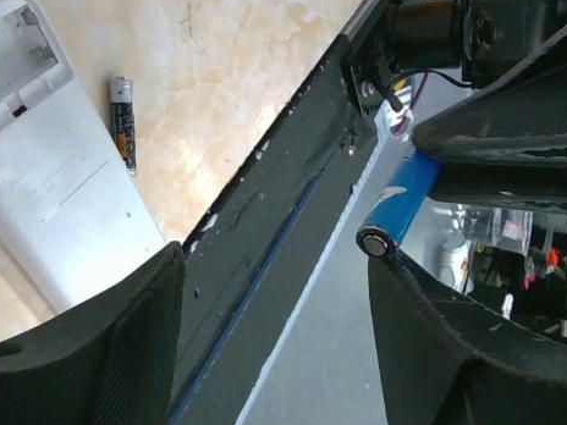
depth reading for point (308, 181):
38.6 centimeters
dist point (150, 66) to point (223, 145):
6.9 centimeters
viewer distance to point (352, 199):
45.2 centimeters
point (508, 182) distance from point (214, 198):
18.7 centimeters
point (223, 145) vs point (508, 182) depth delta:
16.1 centimeters
